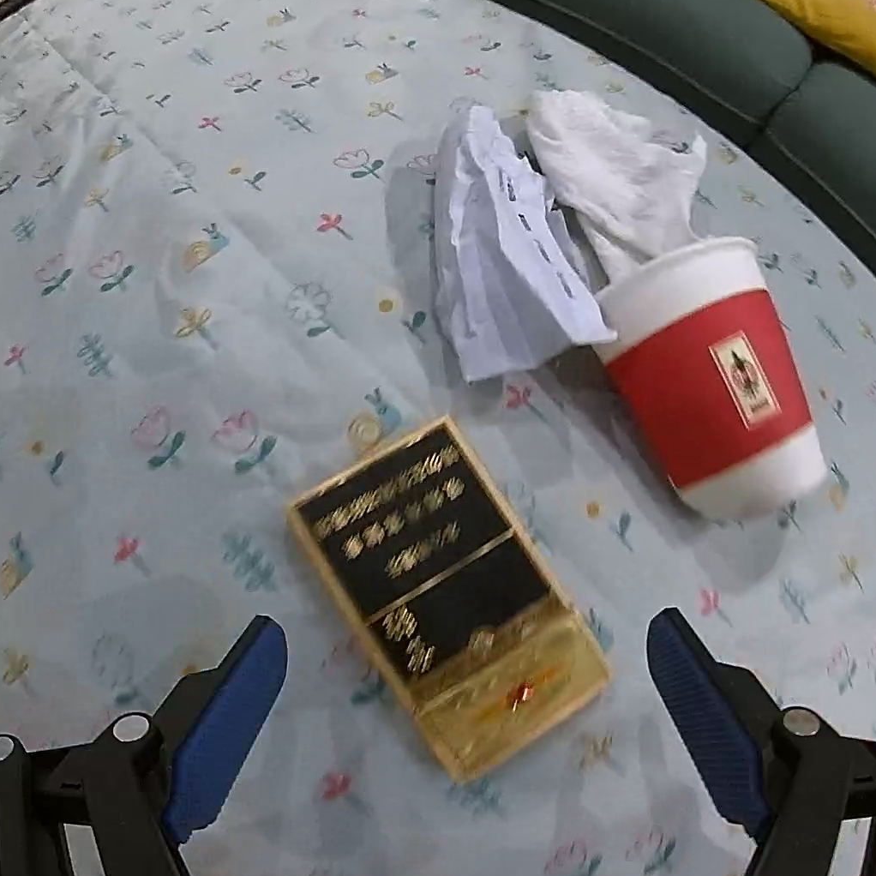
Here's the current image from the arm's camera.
If the robot kept only the right half of the image, would the red paper cup still be visible?

yes

Swinging the camera right or left would put the red paper cup closer to the centre of view. Which is it?

right

